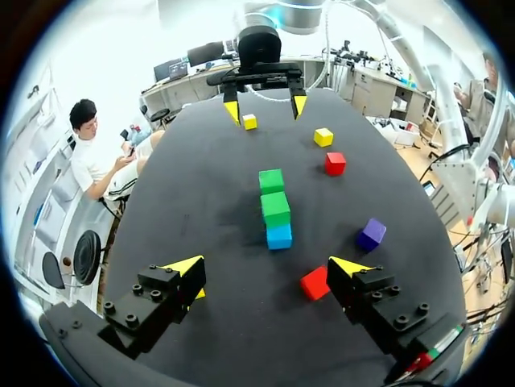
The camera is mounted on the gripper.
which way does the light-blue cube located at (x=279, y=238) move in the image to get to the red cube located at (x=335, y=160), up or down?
up

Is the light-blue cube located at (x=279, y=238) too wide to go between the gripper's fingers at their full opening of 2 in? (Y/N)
N

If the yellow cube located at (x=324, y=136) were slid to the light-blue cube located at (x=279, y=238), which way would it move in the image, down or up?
down

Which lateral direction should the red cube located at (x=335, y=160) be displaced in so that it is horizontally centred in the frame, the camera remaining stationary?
left

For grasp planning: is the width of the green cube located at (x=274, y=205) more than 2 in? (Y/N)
N

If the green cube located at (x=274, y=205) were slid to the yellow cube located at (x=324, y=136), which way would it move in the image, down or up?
up

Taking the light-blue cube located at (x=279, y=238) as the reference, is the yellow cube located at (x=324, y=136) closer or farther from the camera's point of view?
farther

